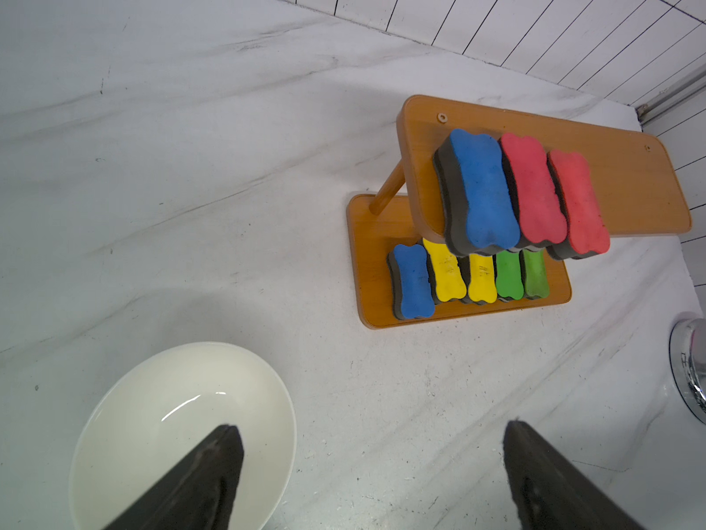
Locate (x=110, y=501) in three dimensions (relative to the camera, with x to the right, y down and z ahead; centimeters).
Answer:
(-14.6, 13.4, 18.5)

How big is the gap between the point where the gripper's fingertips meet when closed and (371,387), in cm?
19.9

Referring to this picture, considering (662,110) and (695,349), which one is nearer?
(695,349)

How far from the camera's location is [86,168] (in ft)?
0.85

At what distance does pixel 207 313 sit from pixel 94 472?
0.11 metres

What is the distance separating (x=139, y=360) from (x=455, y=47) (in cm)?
55.6

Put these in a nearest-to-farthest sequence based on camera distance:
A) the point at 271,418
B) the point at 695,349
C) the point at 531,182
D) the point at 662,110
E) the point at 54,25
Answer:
1. the point at 531,182
2. the point at 271,418
3. the point at 54,25
4. the point at 695,349
5. the point at 662,110

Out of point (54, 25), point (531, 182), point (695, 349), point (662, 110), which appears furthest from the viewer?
point (662, 110)

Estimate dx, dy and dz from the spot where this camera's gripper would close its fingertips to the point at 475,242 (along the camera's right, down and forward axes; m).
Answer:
(0.064, -0.062, 0.065)

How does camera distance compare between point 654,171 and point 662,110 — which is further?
point 662,110

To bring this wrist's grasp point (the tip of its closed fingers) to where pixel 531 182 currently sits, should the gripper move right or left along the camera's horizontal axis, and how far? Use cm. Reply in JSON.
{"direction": "right", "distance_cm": 10.7}

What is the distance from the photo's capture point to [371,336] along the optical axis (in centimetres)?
29.6

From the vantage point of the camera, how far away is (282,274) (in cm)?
28.6

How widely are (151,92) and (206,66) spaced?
0.203 feet

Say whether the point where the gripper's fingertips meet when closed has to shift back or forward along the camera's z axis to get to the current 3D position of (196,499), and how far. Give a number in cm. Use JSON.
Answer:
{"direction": "back", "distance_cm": 2.0}

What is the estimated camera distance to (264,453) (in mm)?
219

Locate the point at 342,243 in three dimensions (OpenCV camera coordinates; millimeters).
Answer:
(-9, -21, 312)

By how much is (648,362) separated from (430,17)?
0.56 meters

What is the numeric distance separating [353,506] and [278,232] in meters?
0.24

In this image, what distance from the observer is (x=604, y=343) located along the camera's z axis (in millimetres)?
392

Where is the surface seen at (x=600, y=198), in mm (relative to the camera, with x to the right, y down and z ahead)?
(199, -50, 231)

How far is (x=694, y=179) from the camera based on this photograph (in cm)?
54.7

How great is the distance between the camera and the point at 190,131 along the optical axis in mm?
295

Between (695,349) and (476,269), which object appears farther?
(695,349)

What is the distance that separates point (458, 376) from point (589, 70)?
57.8 cm

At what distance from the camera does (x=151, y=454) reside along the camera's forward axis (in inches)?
8.82

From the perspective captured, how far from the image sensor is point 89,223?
251mm
